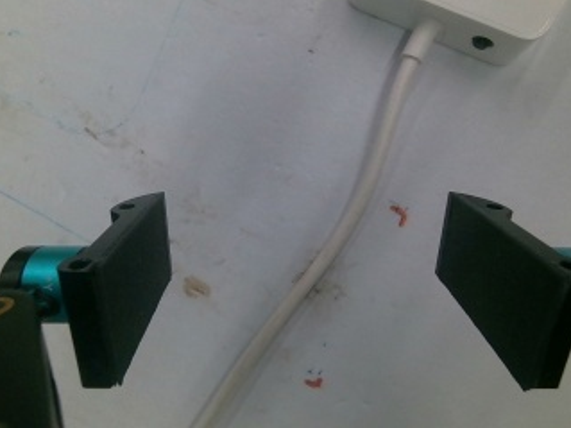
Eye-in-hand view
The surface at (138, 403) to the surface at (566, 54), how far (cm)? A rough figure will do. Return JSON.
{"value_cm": 28}
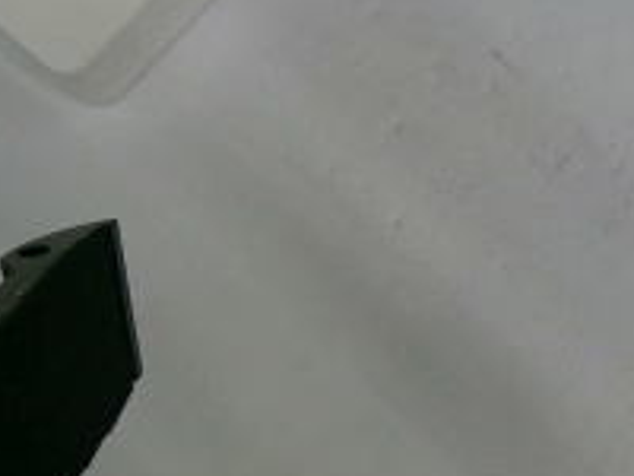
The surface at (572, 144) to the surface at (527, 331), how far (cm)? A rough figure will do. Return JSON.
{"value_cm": 7}
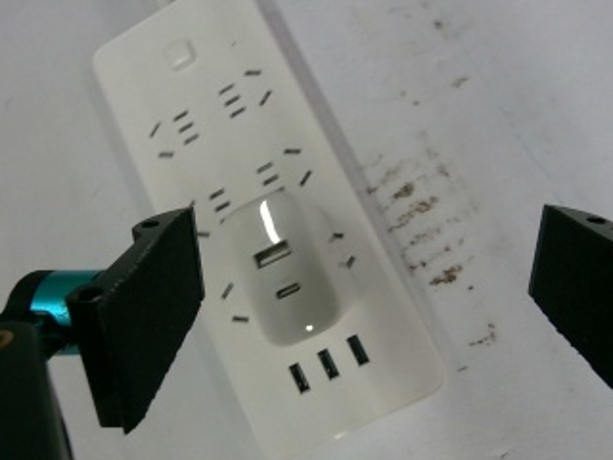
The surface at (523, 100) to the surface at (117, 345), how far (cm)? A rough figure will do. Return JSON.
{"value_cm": 20}
